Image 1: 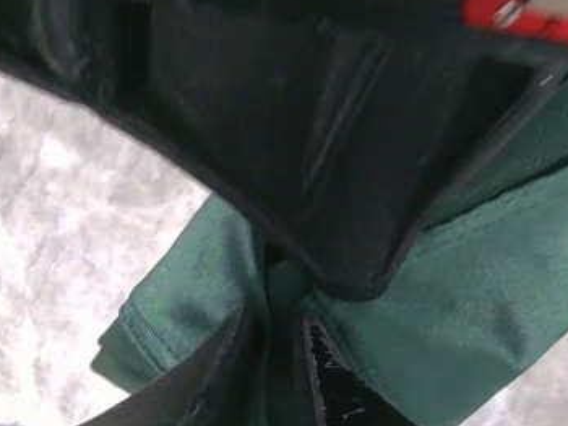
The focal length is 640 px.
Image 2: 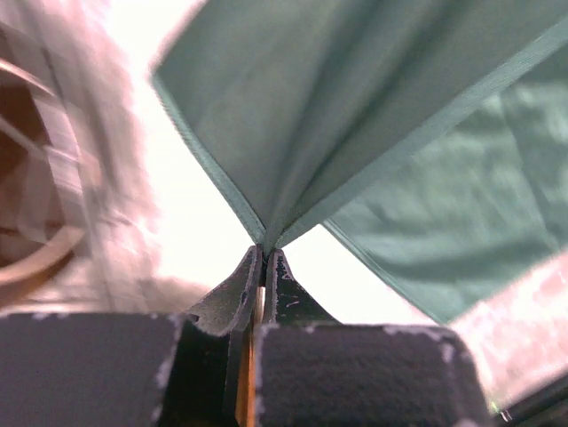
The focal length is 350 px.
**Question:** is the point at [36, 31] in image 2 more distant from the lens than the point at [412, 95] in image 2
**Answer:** Yes

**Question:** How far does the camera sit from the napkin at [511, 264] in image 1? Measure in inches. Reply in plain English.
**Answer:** The distance between the lens and the napkin at [511, 264] in image 1 is 6.5 inches.

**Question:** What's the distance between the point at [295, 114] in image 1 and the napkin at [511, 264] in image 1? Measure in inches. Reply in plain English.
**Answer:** In the real scene, the point at [295, 114] in image 1 and the napkin at [511, 264] in image 1 are separated by 3.6 inches, point to point.

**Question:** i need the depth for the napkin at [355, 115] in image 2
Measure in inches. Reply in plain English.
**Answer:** The z-distance from the camera to the napkin at [355, 115] in image 2 is 6.5 inches.

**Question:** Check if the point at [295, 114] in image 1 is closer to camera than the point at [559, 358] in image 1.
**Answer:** Yes

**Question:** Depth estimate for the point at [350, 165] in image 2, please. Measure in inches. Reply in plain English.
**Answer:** In camera coordinates, the point at [350, 165] in image 2 has a depth of 6.6 inches.

